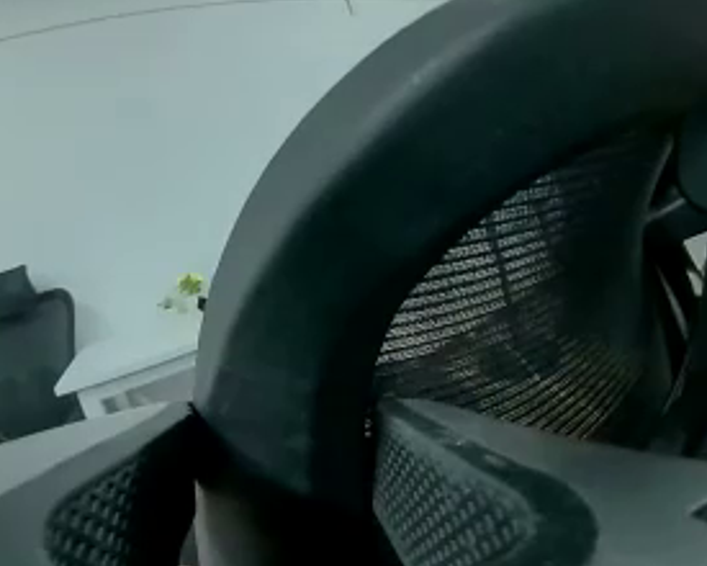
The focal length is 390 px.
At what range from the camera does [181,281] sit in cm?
165.4

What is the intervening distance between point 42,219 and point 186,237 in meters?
0.69

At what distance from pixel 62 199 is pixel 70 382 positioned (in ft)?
3.11

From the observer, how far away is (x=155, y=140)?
1.67 metres

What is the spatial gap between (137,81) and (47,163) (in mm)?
625

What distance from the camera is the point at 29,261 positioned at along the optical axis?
139.0 centimetres

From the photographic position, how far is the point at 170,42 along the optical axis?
1.69 m

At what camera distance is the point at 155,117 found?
5.460ft

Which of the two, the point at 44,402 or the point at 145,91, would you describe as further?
the point at 145,91

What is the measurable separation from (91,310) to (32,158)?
0.78 meters

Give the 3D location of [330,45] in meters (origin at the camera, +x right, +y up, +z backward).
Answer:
(-0.107, 1.493, -2.179)

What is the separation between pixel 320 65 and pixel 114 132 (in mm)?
1286

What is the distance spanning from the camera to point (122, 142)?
158.6 cm

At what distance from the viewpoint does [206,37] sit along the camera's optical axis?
1.79m

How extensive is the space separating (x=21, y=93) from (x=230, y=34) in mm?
1187

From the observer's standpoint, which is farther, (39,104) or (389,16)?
(389,16)

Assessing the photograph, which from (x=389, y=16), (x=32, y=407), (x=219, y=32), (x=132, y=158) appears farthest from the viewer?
(x=389, y=16)

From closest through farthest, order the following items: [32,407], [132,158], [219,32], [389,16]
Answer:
[32,407]
[132,158]
[219,32]
[389,16]

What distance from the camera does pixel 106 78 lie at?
1530 millimetres

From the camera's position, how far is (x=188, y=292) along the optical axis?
1.67 metres

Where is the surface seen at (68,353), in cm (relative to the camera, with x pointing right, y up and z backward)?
(-118.2, -34.4, -139.5)

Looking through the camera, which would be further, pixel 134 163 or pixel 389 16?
pixel 389 16

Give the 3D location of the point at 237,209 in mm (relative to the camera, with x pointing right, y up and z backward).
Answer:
(-580, 365, -1880)
